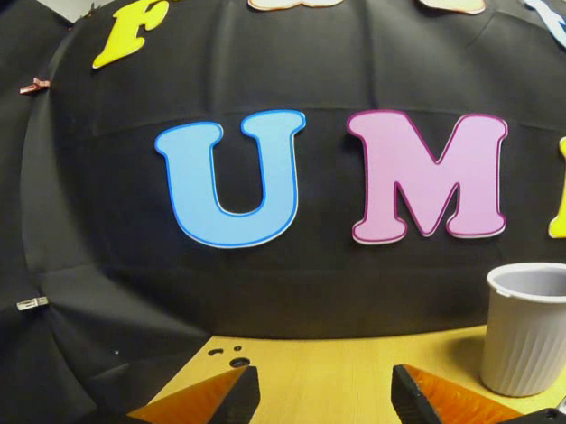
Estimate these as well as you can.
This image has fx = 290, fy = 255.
Operator: So how far away from us is point (292, 258) in this picture? Use a full sentence.
Robot: From where the picture was taken, point (292, 258) is about 59.4 centimeters away.
Operator: Roughly how far is point (477, 70) from point (377, 204) in the actual scene? Tell me briefly.
Robot: The estimated distance from point (377, 204) to point (477, 70) is 43.6 centimeters.
Operator: Determine the distance from point (143, 91) to point (440, 64). Tell me briefly.
Robot: The distance of point (143, 91) from point (440, 64) is about 68.3 centimeters.
